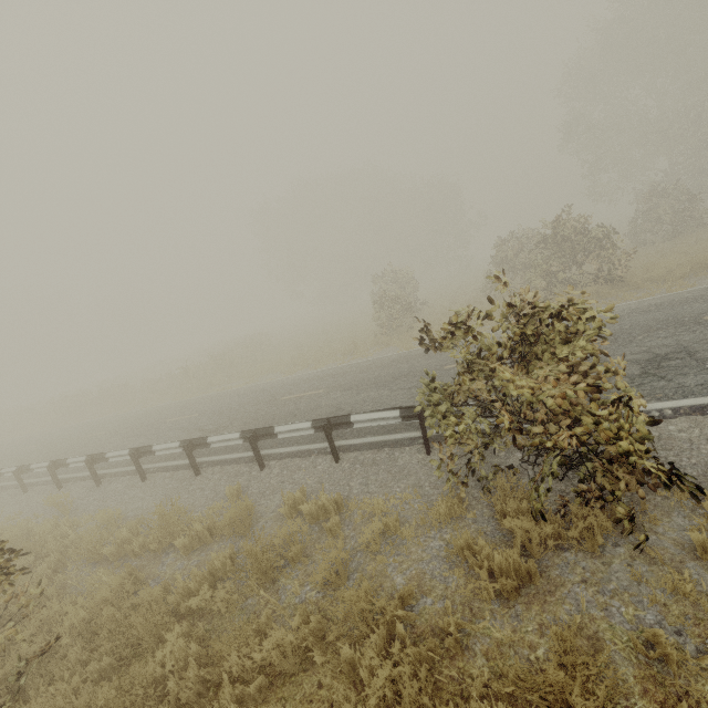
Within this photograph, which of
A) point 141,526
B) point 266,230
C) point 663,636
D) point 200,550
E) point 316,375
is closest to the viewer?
point 663,636

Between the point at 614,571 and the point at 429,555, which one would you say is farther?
the point at 429,555

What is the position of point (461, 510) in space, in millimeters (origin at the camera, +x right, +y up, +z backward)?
(1464, -2125, -4805)

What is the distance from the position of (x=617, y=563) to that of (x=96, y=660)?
5861 millimetres

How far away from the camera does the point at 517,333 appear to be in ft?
12.6

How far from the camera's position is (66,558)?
699 centimetres

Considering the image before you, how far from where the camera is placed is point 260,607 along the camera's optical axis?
4.45m

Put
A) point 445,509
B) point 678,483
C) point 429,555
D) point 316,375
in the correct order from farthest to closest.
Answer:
point 316,375, point 445,509, point 429,555, point 678,483

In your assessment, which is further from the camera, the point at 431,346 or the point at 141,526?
the point at 141,526

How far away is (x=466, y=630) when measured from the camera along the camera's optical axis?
3434 mm

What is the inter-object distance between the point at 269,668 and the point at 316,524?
2040 mm

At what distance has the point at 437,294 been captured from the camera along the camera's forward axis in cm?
3092

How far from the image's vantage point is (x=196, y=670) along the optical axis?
3680 mm

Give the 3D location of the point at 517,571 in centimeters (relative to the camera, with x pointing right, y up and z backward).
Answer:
(167, -222, -362)

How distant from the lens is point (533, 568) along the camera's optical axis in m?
3.48

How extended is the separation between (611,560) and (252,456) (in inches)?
285

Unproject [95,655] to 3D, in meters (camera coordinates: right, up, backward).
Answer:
(-3.16, -3.69, -4.34)

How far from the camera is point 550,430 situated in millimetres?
3631

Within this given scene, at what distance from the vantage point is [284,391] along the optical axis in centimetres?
1359

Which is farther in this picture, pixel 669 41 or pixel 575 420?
pixel 669 41
